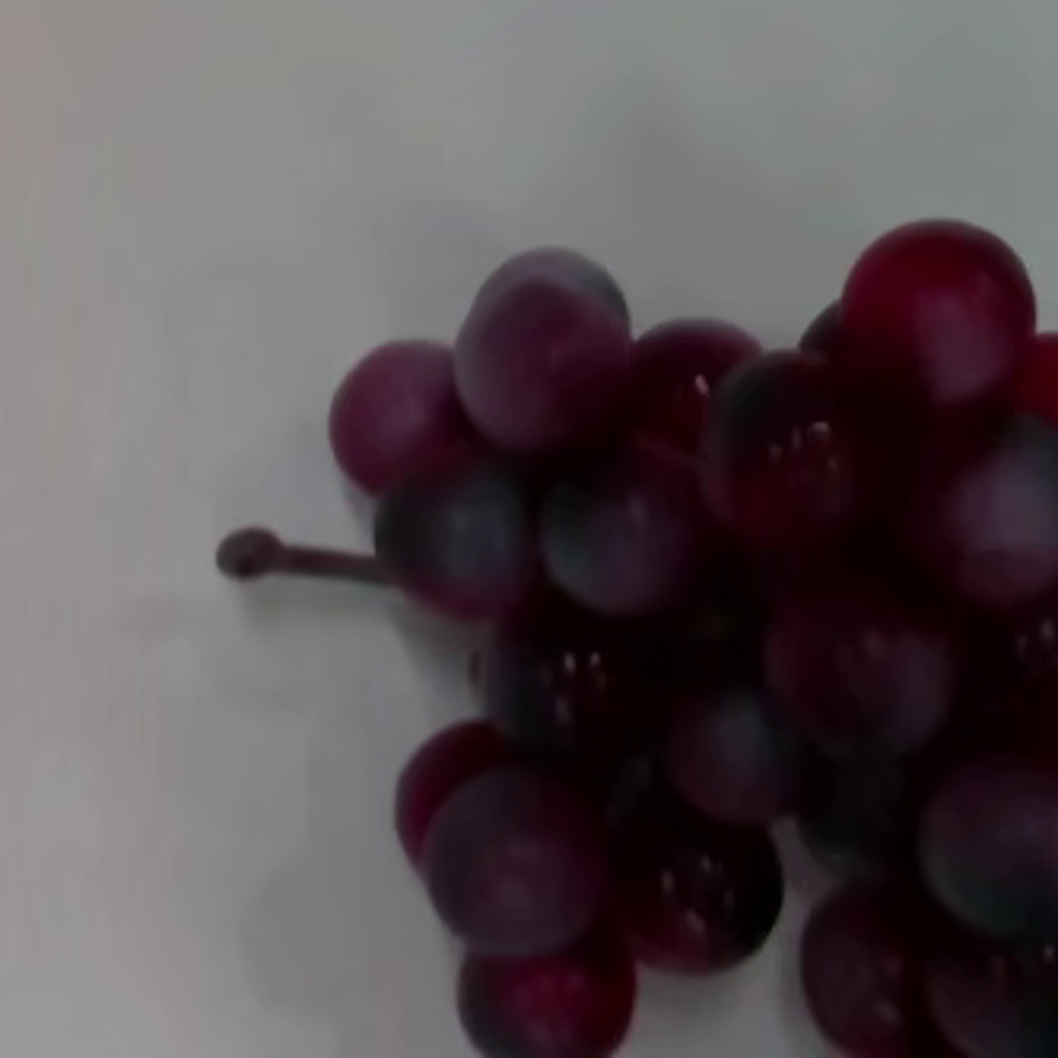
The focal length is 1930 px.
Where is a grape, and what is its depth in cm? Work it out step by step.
Position in the image: (840, 643)
Edge pixels: (763, 651), (951, 698)
Span in the image = √((951 − 763)² + (698 − 651)²) = 194 px
Real span ≈ 1.8 cm
Distance = focal length × real span ÷ span in the image = 1930 × 1.8 ÷ 194 = 17.9 cm
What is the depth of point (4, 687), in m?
0.232
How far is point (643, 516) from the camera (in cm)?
19.7
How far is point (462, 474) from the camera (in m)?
0.208
